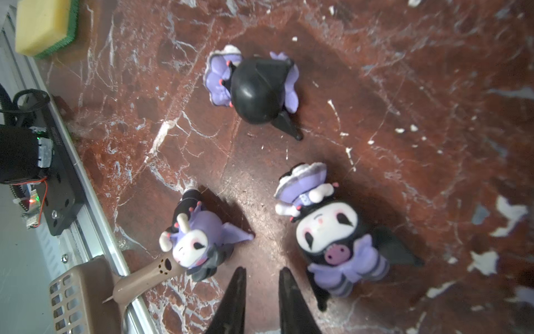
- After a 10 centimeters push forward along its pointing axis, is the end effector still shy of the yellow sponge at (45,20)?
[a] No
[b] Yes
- b
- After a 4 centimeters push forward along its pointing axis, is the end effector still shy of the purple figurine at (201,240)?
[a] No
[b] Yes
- a
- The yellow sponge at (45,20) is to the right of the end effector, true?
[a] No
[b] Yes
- a
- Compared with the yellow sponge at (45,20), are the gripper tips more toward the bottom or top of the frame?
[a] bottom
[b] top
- a
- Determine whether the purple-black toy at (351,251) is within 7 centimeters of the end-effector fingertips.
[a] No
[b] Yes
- b
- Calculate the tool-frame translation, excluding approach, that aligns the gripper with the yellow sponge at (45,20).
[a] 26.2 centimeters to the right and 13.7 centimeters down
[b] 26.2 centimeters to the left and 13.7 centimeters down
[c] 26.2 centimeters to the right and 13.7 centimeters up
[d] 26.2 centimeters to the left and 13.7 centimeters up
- d
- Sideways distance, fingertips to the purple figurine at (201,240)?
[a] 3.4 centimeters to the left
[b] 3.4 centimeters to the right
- a
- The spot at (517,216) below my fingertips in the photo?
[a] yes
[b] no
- b
